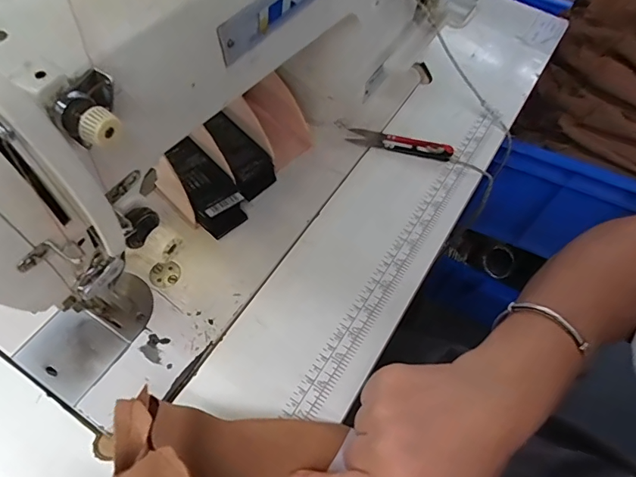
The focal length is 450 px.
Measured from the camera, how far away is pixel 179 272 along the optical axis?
380 millimetres

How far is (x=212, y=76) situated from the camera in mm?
248

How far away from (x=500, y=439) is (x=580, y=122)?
48.6cm

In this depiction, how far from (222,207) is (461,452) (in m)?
0.246

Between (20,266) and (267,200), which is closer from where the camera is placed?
(20,266)

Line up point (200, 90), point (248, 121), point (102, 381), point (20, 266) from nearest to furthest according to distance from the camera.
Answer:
1. point (20, 266)
2. point (200, 90)
3. point (102, 381)
4. point (248, 121)

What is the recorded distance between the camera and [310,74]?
414mm

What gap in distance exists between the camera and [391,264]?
39.4 cm

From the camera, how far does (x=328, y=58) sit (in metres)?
0.394

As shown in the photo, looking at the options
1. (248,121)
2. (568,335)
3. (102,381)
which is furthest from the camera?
(248,121)

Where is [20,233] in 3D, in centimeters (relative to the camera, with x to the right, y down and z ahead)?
(-13.1, -0.2, 19.9)

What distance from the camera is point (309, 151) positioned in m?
0.453

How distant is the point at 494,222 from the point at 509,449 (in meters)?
0.471

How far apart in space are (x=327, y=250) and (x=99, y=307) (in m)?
0.191

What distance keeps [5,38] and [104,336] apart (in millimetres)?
229

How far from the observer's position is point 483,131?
0.490 m

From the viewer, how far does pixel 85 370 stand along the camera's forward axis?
336 millimetres

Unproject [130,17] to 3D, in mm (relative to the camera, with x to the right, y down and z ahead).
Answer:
(-85, -101, 205)

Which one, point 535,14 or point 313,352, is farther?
point 535,14

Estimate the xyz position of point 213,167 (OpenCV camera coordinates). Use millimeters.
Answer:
(-92, -62, 396)

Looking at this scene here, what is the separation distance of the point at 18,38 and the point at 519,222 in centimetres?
63.0

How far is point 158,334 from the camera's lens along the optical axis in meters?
0.351

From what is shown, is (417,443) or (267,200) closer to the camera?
(417,443)
